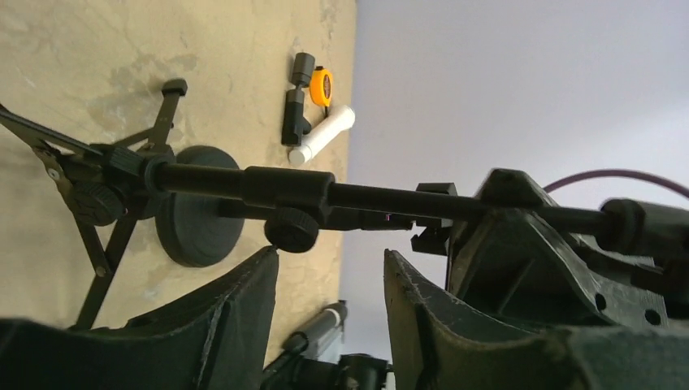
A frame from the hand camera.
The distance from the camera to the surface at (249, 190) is 0.16 meters.
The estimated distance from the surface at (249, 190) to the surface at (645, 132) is 0.85 meters.
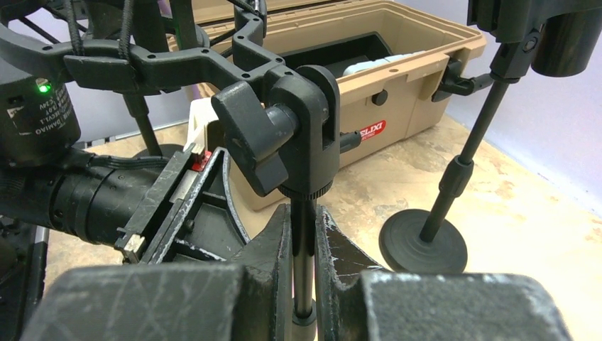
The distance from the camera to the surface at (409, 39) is 0.57 meters.
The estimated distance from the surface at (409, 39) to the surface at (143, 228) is 0.57 meters.
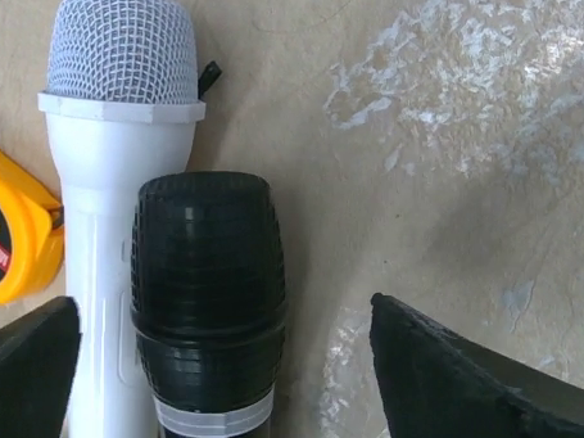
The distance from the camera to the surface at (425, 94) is 0.16 meters.
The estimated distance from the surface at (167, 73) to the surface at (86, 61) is 0.02 meters.
